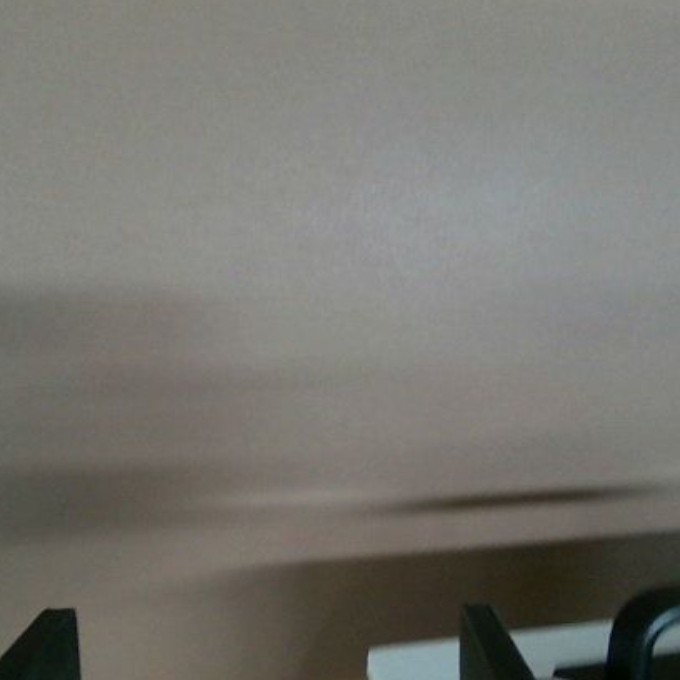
Relative to the end effector, the handle falls on the right.
The axial distance from the jaws to the handle is 5.1 centimeters.
